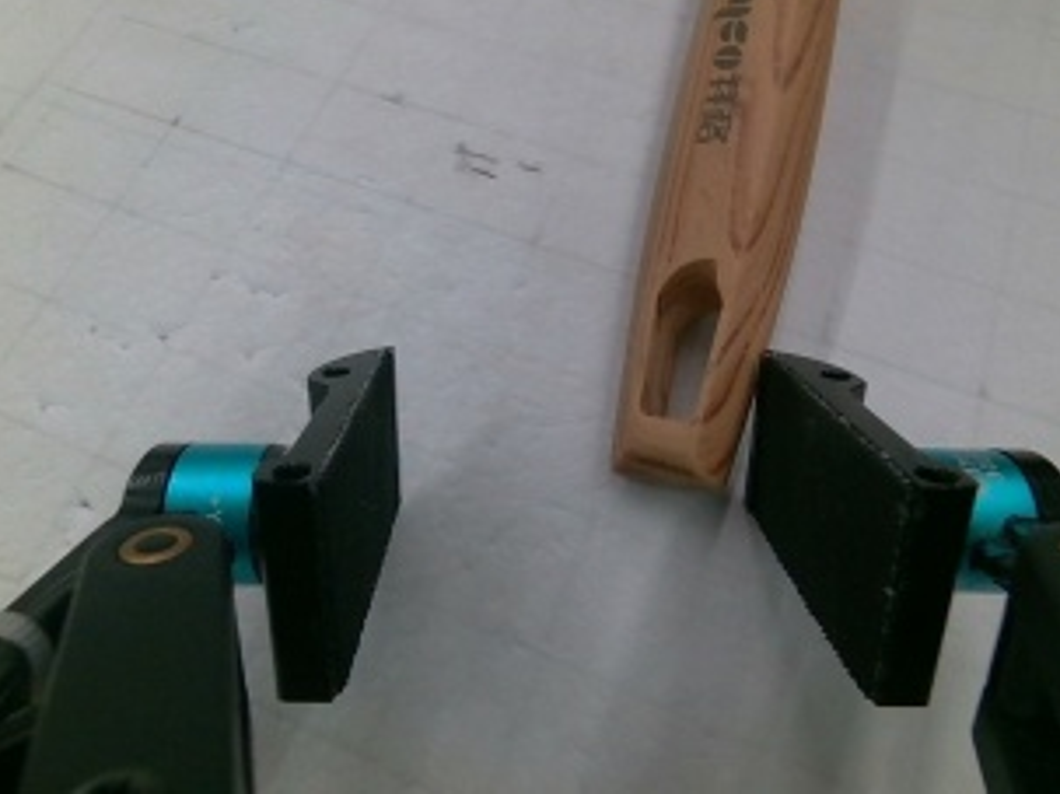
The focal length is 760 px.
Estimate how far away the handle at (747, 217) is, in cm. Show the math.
Real size: about 2.1 cm
Opposite edges: (657, 197), (797, 229)
Size in pixels = sqrt((797 - 657)^2 + (229 - 197)^2) = 144 px
Depth = focal length * real size / size in pixels = 760 * 2.1 / 144 = 11.1 cm
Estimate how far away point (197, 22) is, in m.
0.150
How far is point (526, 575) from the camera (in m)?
0.106
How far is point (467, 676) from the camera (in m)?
0.101
